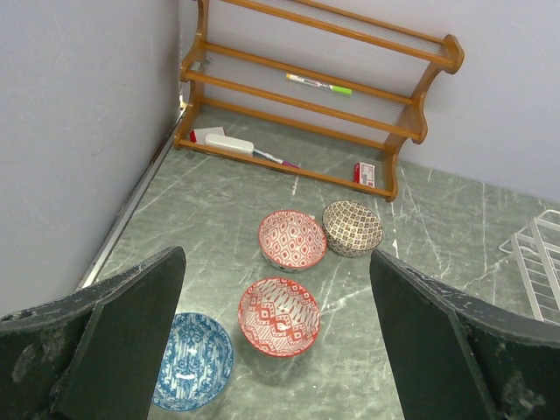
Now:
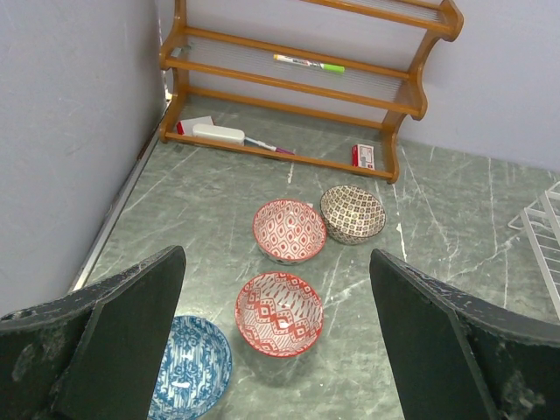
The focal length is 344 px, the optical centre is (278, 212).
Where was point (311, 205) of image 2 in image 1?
[313, 217]
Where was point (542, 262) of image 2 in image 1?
[528, 285]
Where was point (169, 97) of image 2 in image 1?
[183, 106]
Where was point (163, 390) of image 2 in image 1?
[166, 381]
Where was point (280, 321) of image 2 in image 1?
[279, 324]
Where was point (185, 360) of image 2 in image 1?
[189, 354]
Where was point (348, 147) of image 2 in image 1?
[351, 164]
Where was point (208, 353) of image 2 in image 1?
[210, 349]
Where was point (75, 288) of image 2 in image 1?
[85, 283]
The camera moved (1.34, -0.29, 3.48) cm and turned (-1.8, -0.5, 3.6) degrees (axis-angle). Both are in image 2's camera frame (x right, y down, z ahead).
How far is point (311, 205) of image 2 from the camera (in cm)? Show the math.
In image 1: (313, 217)
Lens distortion: small
Corrected for the turn = (313, 217) rotated by (1.8, 0.5, -3.6) degrees = (316, 204)
Disparity in x = 316 - 311 = 5 px, too small to triangulate
Depth ≈ 65.6 cm
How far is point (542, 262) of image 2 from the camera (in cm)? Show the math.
In image 1: (528, 285)
Lens distortion: small
Corrected for the turn = (528, 285) rotated by (1.8, 0.5, -3.6) degrees = (535, 258)
Disparity in x = 535 - 542 = -7 px, too small to triangulate
Depth ≈ 60.3 cm
